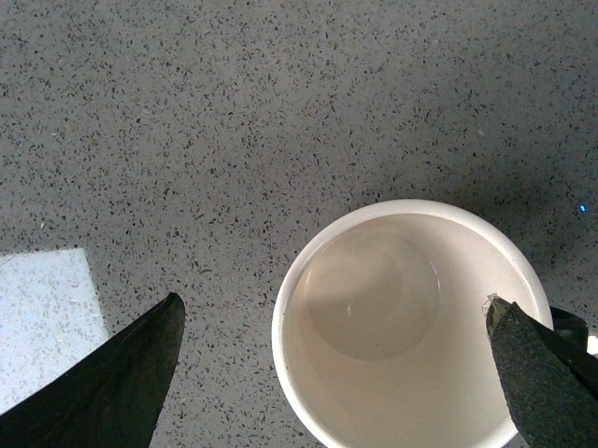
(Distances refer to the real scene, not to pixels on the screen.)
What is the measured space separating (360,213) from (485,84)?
0.470 feet

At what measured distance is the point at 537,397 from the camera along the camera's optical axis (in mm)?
82

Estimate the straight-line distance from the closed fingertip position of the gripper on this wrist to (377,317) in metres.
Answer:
0.11

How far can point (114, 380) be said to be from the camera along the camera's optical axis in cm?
6.9

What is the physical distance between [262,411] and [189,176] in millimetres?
140

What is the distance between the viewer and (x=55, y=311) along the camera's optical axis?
0.709 ft

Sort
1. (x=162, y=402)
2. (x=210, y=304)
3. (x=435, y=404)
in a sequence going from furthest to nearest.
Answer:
(x=210, y=304) > (x=435, y=404) > (x=162, y=402)

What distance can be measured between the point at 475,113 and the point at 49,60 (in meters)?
0.25

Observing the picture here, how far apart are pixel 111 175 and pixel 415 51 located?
0.19 metres

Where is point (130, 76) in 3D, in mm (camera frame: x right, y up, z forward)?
(-100, 92, 220)

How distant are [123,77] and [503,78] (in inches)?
8.69

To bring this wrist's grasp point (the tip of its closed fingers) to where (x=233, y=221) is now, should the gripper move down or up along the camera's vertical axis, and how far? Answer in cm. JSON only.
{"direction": "up", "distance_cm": 2.6}

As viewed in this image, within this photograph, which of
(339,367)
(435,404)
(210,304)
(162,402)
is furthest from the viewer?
(210,304)

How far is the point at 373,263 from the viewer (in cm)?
20.6

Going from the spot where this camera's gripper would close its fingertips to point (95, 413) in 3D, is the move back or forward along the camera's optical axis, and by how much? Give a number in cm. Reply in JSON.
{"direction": "back", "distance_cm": 3.7}

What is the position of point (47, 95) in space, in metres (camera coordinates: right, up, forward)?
(-0.151, 0.081, 0.222)

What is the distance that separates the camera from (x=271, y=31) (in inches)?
8.56

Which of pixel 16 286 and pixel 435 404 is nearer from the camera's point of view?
pixel 435 404

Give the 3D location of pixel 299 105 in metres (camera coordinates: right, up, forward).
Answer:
(0.001, 0.072, 0.214)

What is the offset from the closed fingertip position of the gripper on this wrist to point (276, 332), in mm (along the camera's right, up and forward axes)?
(-16, -14, 26)

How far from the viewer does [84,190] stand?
0.714ft

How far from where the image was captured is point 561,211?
0.21m

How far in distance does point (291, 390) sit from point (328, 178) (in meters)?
0.12

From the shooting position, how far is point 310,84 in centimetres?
21.5

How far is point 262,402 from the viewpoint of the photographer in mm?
210

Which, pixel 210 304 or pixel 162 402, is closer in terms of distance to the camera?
pixel 162 402

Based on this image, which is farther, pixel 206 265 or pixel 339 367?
pixel 206 265
